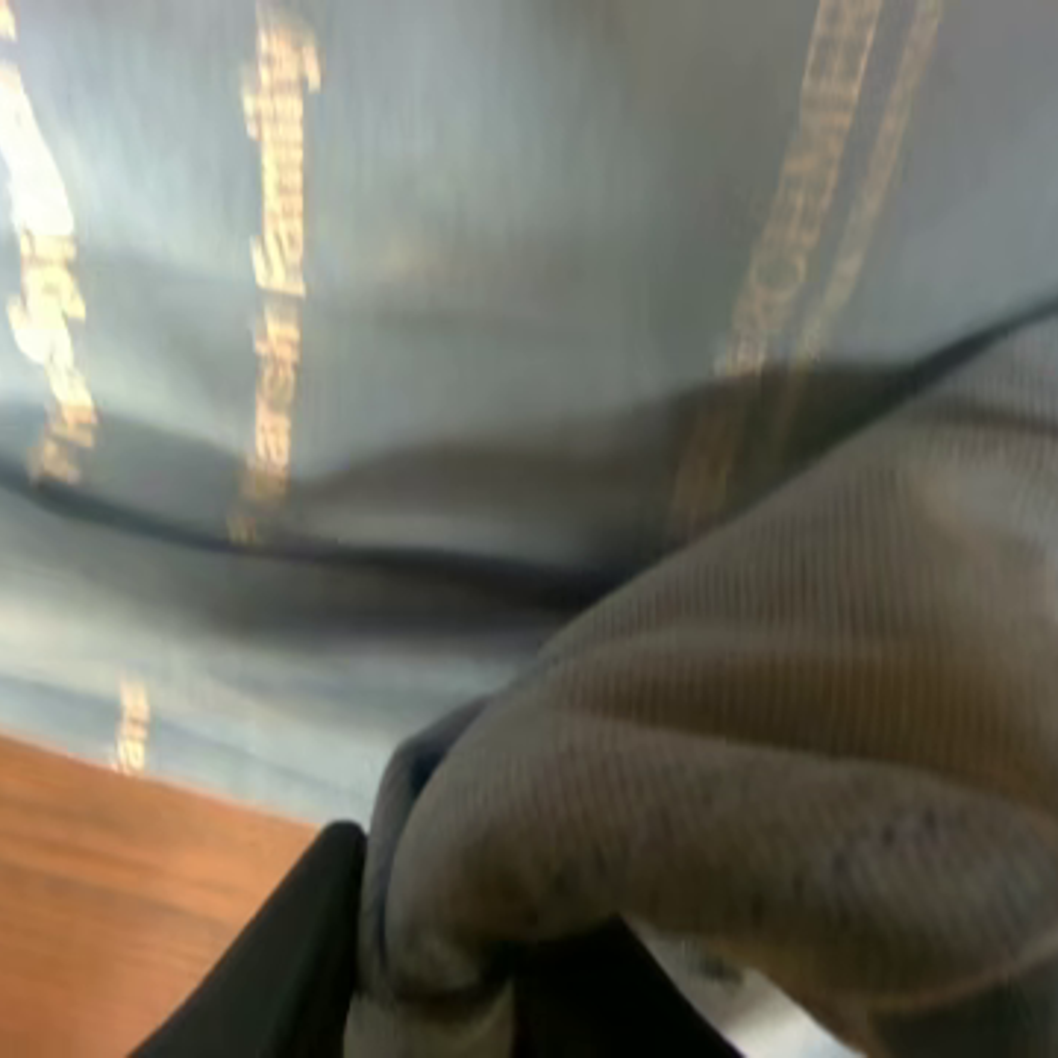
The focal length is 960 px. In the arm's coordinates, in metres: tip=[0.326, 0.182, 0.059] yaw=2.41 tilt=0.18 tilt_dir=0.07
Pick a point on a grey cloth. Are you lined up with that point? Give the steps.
Grey cloth: pixel (944, 747)
Going straight down, the gripper lands at: (484, 560)
Offset right in the image ≈ 0.049 m
Offset up in the image ≈ 0.011 m, ignoring height (the point only appears below the landing spot because of the viewpoint)
Image right, in the arm's axes = (cos(yaw), sin(yaw)) = (cos(2.41), sin(2.41)) = (-0.744, 0.668)
Image up, in the arm's axes = (-sin(yaw), cos(yaw)) = (-0.668, -0.744)
Move = offset right × image right + offset up × image up = 0.049 × (-0.744, 0.668) + 0.011 × (-0.668, -0.744) = (-0.044, 0.025) m
Goal = tip + move = (0.326, 0.182) + (-0.044, 0.025) = (0.282, 0.207) m
Length of the move = √((-0.044)² + 0.025²) = 0.051 m
Lined up (within 0.02 m)? 0.051 ≥ 0.02, so no
